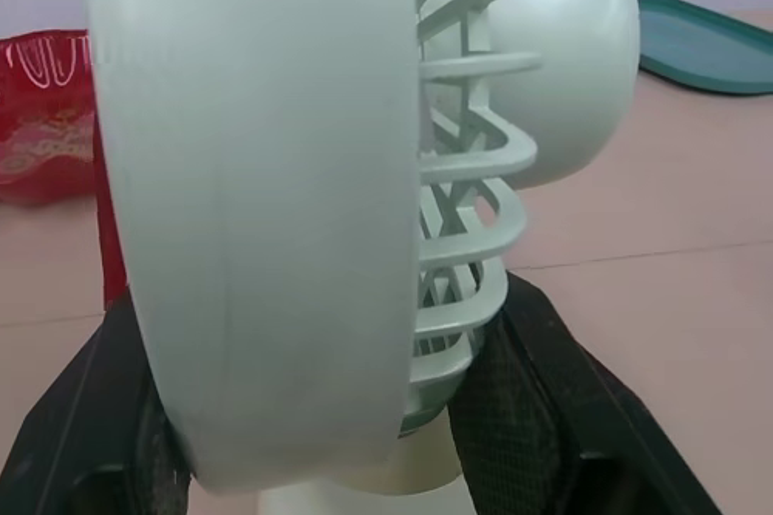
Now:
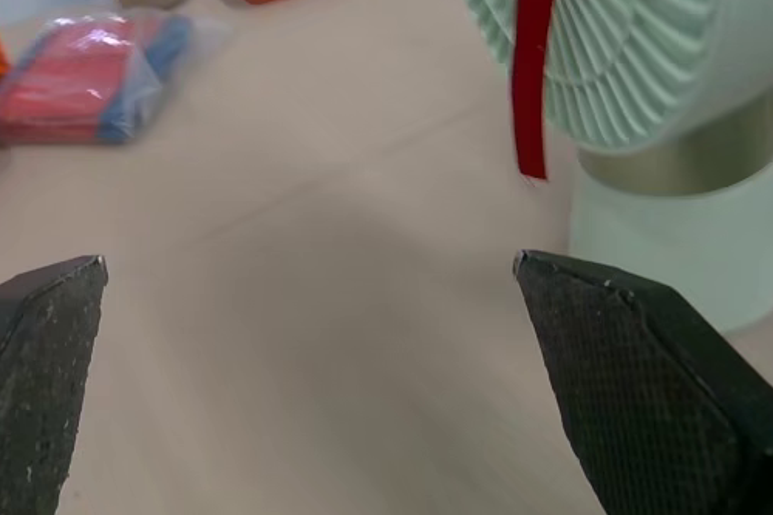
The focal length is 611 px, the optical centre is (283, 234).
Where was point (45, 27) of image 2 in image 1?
hidden
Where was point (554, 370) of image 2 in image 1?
on the gripper
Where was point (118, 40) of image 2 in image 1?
hidden
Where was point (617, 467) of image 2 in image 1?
on the gripper
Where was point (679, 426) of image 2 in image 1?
on the gripper
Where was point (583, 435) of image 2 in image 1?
on the gripper
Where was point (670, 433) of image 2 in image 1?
on the gripper
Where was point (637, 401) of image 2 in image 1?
on the gripper
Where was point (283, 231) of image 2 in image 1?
hidden
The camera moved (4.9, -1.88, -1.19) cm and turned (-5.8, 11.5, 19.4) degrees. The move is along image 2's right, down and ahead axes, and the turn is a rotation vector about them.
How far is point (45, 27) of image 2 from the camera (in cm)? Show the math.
Match in image 1: hidden, so can't triangulate
Depth ≈ 55.3 cm
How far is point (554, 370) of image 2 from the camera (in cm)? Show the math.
Match in image 1: it moves with the camera, so can't triangulate
Depth ≈ 9.2 cm
